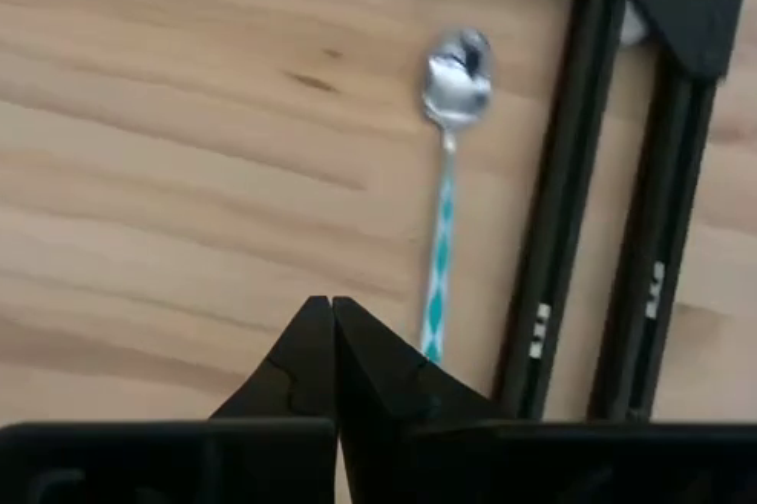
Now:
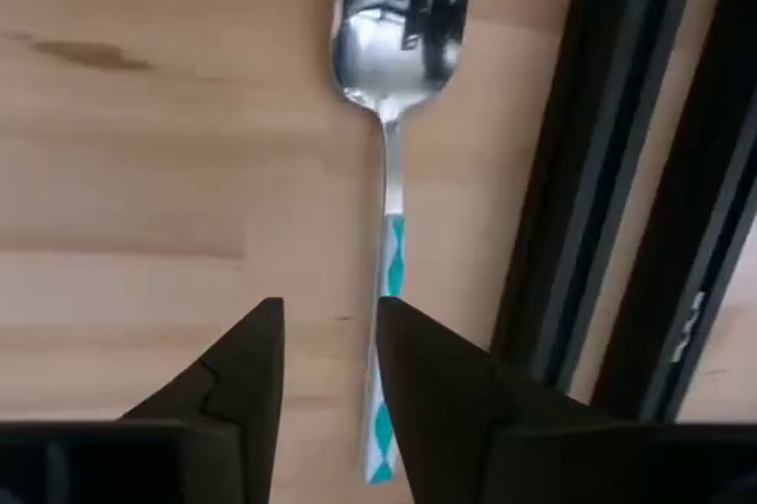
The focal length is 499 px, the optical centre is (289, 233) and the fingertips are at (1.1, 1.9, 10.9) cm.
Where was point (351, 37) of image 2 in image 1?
[434, 81]
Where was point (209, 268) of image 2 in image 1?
[346, 191]
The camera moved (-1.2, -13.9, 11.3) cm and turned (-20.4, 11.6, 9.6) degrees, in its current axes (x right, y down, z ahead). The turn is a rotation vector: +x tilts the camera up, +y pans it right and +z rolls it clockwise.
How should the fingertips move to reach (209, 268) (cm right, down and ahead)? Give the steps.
Match in image 1: (346, 191)
Lens distortion: small
Corrected for the turn = (346, 191) rotated by (20.4, -11.6, -9.6) degrees = (220, -3)
Parallax in y = -3 − 268 = -271 px
Pixels from centre = -3 − 233 = -236 px
Depth = (focal length × move down − pixels from centre × move ahead) / parallax = (499 × (-13.9) − (-236) × 11.3) / (-271) = (-6936.1 − (-2666.8)) / (-271) = -4269.3 / (-271) = 15.8 cm
Right of the camera = (x − centre x) × depth / focal length = (209 − 289) × 15.8 / 499 = -2.5 cm
Down from the camera = (y − centre y) × depth / focal length = (268 − 233) × 15.8 / 499 = 1.1 cm
Offset = (right, down, depth) − fingertips = (-2.5, 1.1, 15.8) − (1.1, 1.9, 10.9) = (-3.6, -0.8, 4.9) cm
Between the fingers? no
